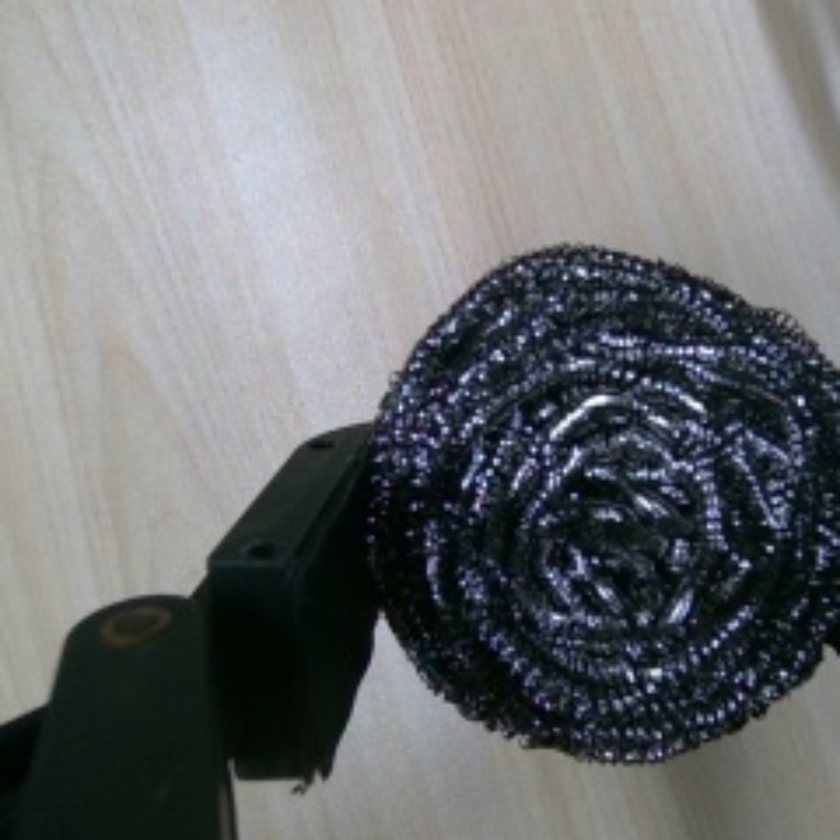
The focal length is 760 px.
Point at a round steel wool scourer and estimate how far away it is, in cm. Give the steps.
Position in the image: (621, 428)
Opposite edges: (554, 747), (674, 269)
Size in pixels = √((674 - 554)² + (747 - 269)²) = 493 px
True size ≈ 4.6 cm
Distance = focal length × true size / size in pixels = 760 × 4.6 / 493 = 7.1 cm
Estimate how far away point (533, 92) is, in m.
0.15
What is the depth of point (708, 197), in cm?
15.0
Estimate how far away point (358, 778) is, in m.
0.16
